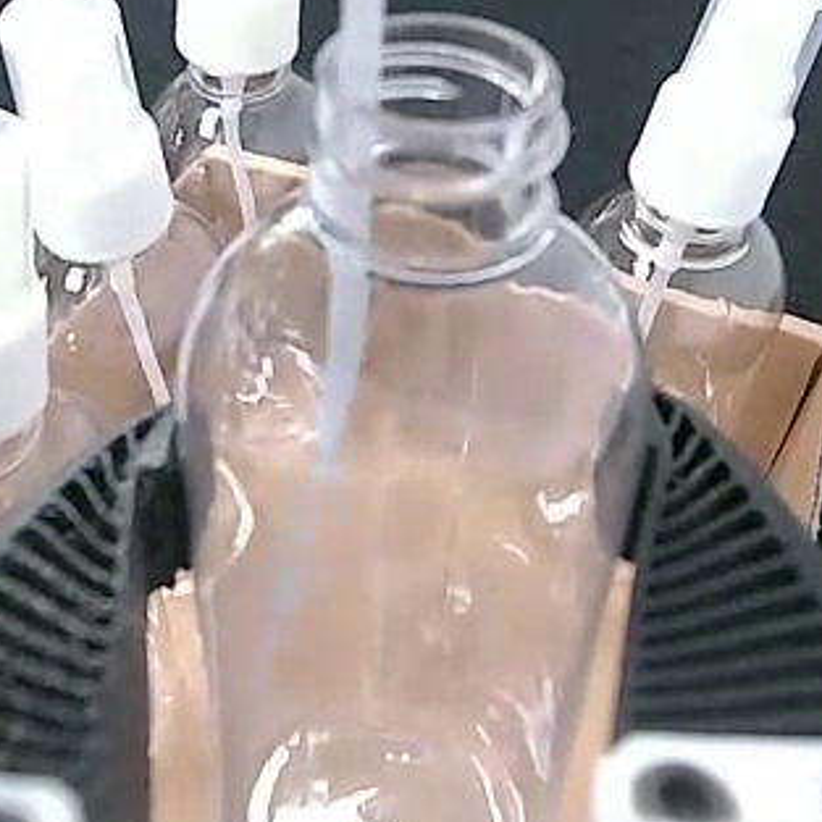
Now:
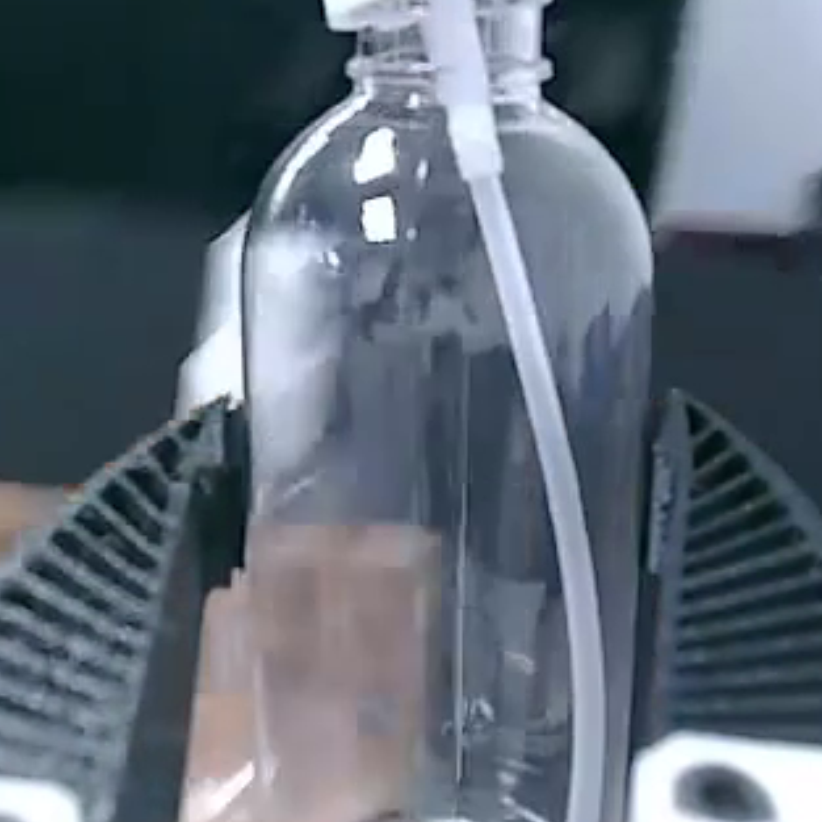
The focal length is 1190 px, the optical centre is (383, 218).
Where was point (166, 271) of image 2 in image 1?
out of view
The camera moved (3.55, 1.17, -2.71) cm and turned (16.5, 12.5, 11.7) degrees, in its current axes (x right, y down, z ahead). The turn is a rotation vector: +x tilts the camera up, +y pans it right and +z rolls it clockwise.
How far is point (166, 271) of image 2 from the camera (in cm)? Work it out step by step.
Same point in image 1: out of view, so can't triangulate
Depth by eye ≈ 44.6 cm
